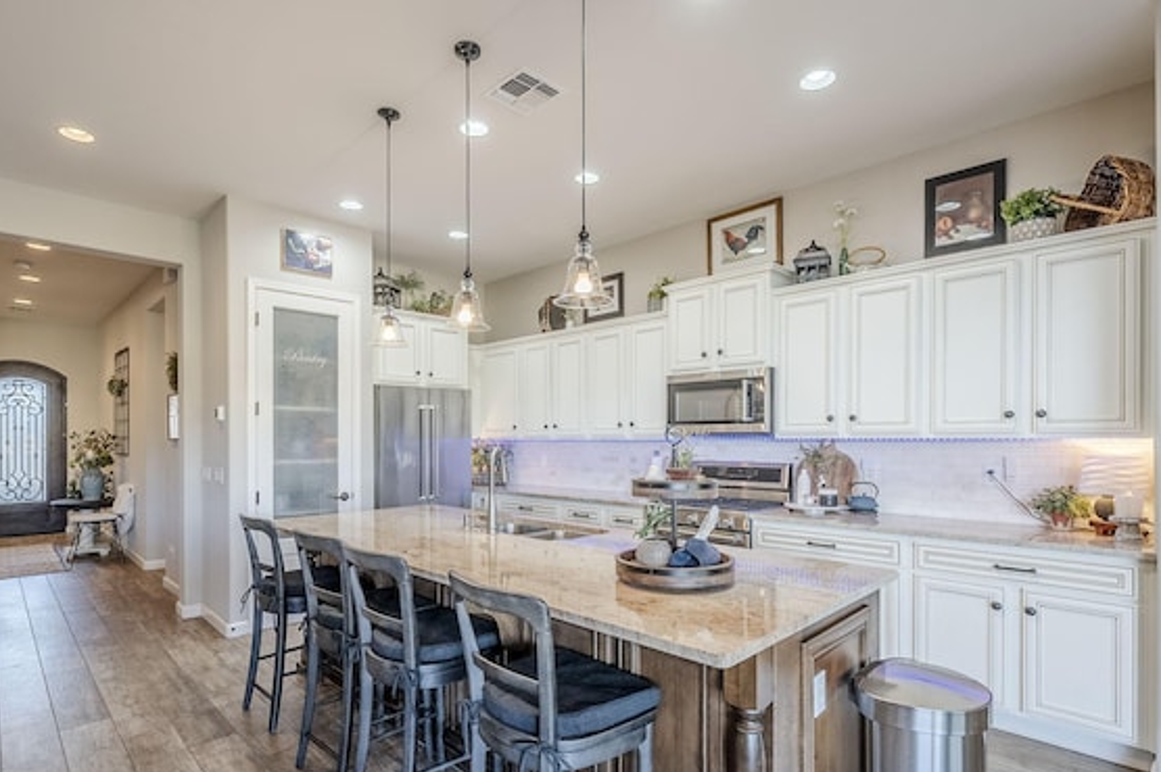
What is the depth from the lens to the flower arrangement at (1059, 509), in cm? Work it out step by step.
Edges: (1029, 506), (1090, 506)
Real size across the view ≈ 29.7 cm
Apparent size = 1090 - 1029 = 61 px
Focal length ≈ 640 px
Depth = focal length × real size / apparent size = 640 × 29.7 / 61 = 311.6 cm
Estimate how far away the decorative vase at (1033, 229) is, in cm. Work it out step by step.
Edges: (1007, 233), (1058, 224)
Real size across the view ≈ 25.7 cm
Apparent size = √((1058 - 1007)² + (233 - 224)²) = 52 px
Depth = focal length × real size / apparent size = 640 × 25.7 / 52 = 316.3 cm
